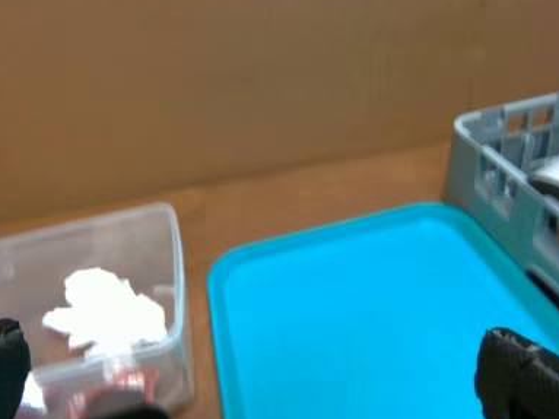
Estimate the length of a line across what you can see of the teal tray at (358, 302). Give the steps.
Actual size ≈ 30.9 cm
Edge pixels: (216, 353), (555, 307)
Apparent size = sqrt((555 - 216)^2 + (353 - 307)^2) = 342 px
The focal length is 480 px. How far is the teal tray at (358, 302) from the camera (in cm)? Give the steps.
Distance from the camera = focal length * actual size / apparent size = 480 * 30.9 / 342 = 43.4 cm
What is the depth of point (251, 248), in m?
0.547
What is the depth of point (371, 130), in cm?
68.7
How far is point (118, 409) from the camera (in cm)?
39.5
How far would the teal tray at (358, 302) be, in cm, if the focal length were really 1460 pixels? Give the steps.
Distance from the camera = focal length * actual size / apparent size = 1460 * 30.9 / 342 = 131.9 cm
